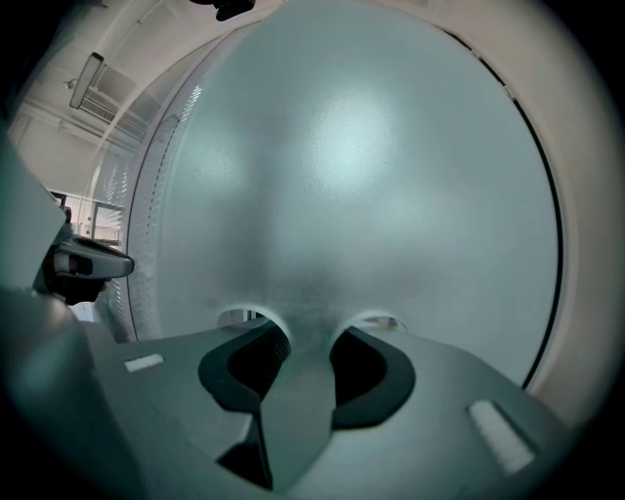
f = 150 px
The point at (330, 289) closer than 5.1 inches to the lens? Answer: yes
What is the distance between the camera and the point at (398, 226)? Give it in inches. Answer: 3.8 inches
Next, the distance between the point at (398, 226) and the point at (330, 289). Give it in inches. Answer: 2.6 inches
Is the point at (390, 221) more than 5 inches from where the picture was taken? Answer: no
